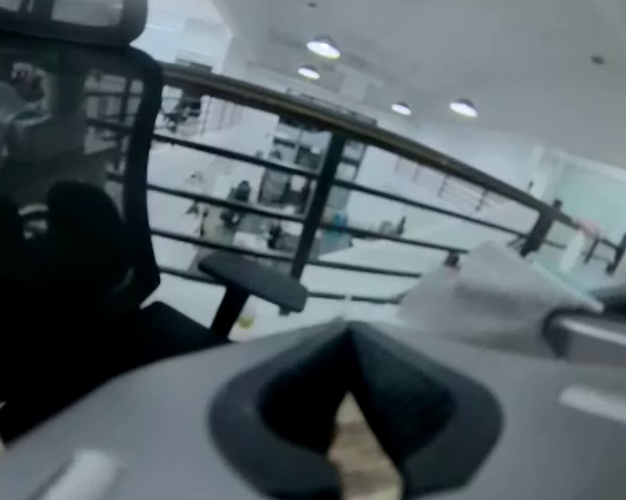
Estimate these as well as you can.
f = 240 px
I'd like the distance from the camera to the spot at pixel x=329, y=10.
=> 287.3cm, roughly.
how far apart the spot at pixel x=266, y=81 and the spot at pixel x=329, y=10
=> Close to 273.1cm.
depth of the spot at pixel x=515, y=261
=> It's roughly 12.3cm from the lens.
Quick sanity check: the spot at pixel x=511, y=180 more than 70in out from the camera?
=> yes
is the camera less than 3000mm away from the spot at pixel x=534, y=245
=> yes
